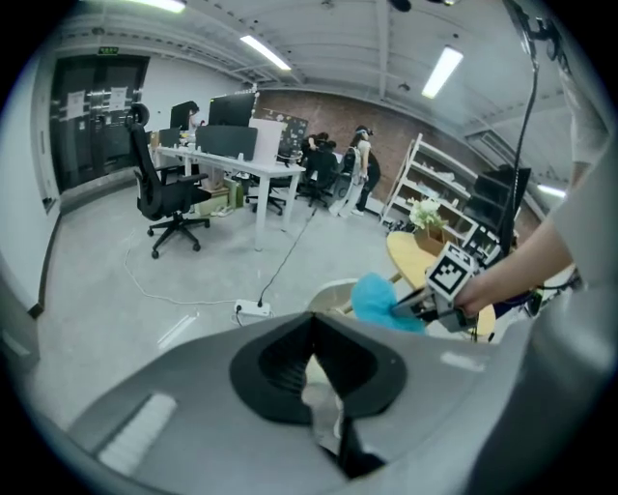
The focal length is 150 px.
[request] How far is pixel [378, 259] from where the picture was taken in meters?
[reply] 1.8 m
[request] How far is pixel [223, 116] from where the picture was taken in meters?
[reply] 0.9 m
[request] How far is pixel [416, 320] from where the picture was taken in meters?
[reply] 0.3 m
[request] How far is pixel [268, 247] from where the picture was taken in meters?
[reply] 1.4 m
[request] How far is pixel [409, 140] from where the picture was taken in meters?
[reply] 2.6 m
